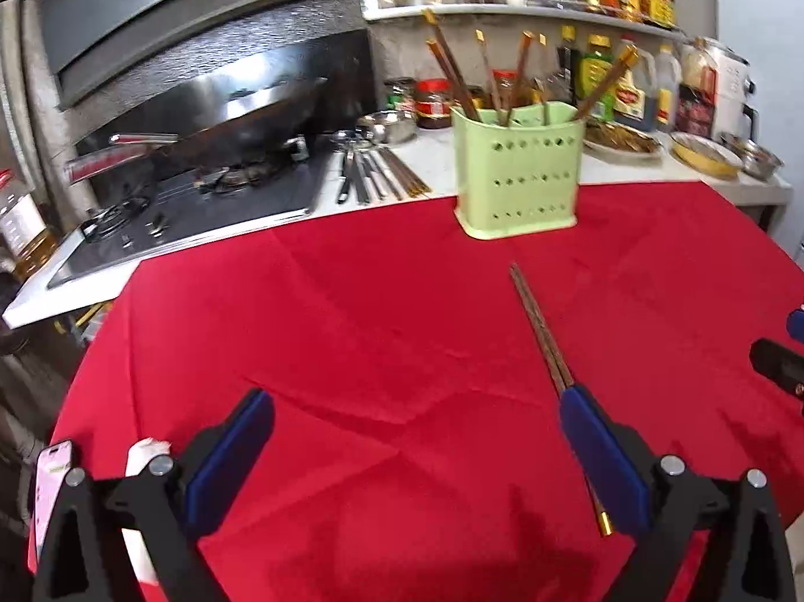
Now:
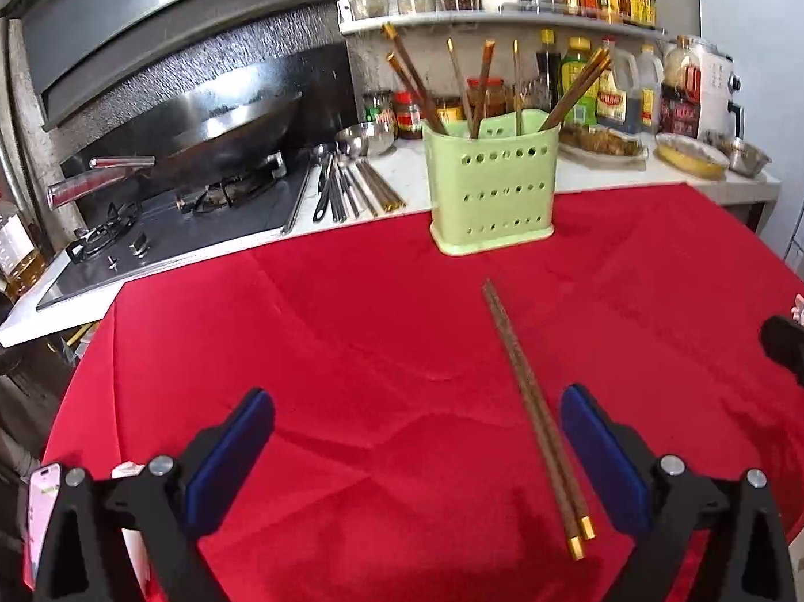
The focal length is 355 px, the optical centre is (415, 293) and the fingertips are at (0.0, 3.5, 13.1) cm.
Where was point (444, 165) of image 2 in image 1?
[475, 151]
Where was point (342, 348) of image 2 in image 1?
[368, 328]
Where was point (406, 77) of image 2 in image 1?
[445, 63]
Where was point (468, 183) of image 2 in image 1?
[498, 169]
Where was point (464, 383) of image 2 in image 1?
[493, 362]
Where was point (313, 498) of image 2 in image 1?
[329, 483]
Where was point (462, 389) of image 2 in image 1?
[492, 368]
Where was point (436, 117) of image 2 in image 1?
[470, 103]
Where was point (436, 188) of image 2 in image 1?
[465, 173]
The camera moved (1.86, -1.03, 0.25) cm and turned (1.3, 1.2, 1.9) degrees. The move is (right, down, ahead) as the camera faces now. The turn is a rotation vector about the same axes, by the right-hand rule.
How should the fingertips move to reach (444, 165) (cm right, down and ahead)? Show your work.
Same point in image 1: (475, 151)
Lens distortion: too large to triangulate
Depth: about 32.8 cm
Right of the camera: about 2.8 cm
Down from the camera: about -12.4 cm
From the fingertips = (right, down, depth) - fingertips = (2.8, -12.4, 32.8) - (0.0, 3.5, 13.1) = (2.8, -15.9, 19.7) cm
If I closed now, would that point be between the fingertips? no
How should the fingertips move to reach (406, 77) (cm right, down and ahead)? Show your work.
Same point in image 1: (445, 63)
Lens distortion: too large to triangulate
Depth: about 24.4 cm
Right of the camera: about -0.7 cm
Down from the camera: about -17.2 cm
From the fingertips = (right, down, depth) - fingertips = (-0.7, -17.2, 24.4) - (0.0, 3.5, 13.1) = (-0.7, -20.7, 11.3) cm
If I closed now, would that point be between the fingertips? no
